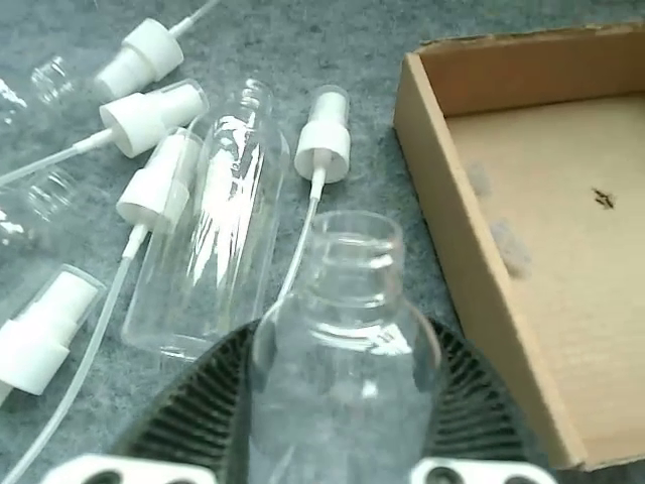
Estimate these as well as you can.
object length the small white cap at pixel (x=151, y=52) - 4 cm
depth to the cardboard box at pixel (x=542, y=108) - 22 cm
